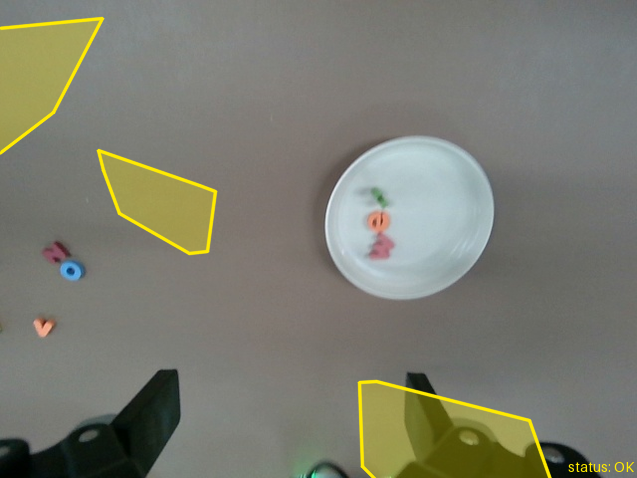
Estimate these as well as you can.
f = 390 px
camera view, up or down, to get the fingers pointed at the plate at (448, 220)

up

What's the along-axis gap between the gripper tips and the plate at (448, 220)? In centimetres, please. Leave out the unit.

31.3

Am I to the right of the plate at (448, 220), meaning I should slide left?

no

